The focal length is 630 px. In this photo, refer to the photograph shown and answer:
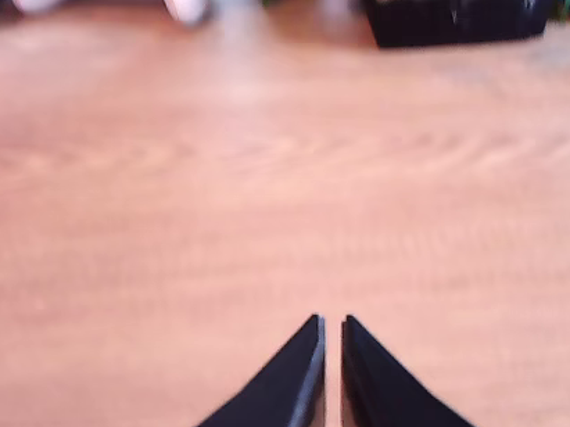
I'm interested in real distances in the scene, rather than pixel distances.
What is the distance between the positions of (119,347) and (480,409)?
14.0cm

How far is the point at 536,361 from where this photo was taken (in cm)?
23.8

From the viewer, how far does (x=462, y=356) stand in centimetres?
24.1

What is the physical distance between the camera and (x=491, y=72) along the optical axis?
0.395 metres

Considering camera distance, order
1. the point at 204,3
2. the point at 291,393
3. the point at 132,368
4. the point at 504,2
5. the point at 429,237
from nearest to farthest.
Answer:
the point at 291,393
the point at 132,368
the point at 429,237
the point at 504,2
the point at 204,3

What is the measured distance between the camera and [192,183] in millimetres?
331

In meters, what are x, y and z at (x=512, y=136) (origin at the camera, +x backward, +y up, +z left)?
(-0.344, 0.043, -0.126)

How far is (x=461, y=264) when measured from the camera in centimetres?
27.6

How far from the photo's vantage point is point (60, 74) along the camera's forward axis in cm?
42.8

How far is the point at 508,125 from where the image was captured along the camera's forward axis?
35.2 centimetres

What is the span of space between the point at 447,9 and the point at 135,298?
0.270m

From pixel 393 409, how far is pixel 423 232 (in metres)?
0.209

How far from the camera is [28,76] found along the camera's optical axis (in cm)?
42.8

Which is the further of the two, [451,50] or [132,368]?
[451,50]

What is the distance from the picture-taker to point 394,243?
0.948ft

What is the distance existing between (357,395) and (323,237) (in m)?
0.197

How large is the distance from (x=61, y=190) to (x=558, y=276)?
9.66 inches

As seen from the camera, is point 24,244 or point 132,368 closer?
point 132,368

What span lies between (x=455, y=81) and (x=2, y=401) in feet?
0.982

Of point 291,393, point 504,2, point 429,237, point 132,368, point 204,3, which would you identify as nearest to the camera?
point 291,393

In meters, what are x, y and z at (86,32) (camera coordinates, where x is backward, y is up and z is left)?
(-0.471, 0.133, 0.145)

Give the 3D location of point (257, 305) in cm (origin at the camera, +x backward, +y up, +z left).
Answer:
(-26.8, -3.9, 1.2)

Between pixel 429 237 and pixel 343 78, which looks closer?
pixel 429 237
